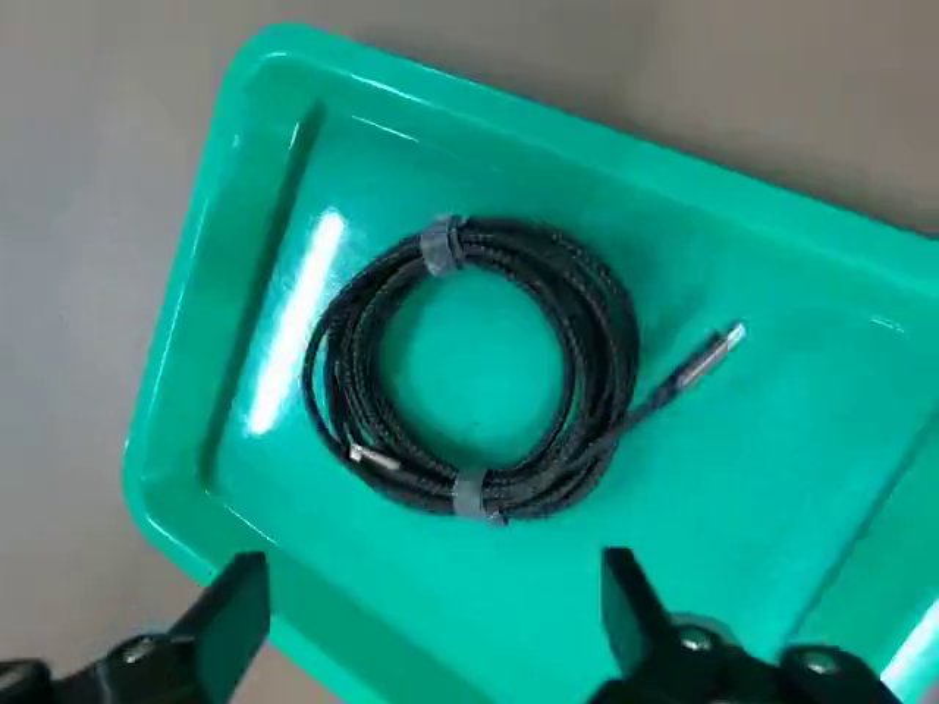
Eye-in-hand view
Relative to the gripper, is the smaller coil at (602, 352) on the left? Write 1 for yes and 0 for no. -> 0
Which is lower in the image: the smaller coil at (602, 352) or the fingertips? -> the fingertips
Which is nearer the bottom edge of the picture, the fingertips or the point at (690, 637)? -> the point at (690, 637)
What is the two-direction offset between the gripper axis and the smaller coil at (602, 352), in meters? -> 0.06 m to the right, 0.05 m up
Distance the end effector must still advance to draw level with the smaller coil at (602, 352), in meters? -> approximately 0.06 m
